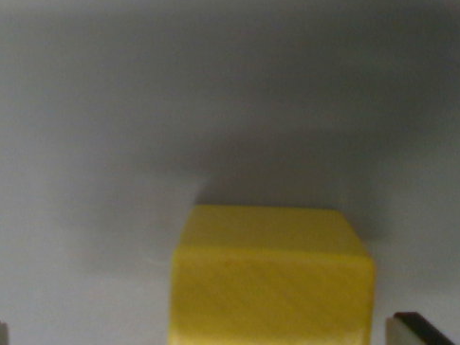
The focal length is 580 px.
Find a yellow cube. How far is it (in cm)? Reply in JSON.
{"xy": [266, 276], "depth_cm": 12.4}
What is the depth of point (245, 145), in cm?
16.8
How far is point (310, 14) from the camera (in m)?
0.163
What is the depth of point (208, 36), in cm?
16.6
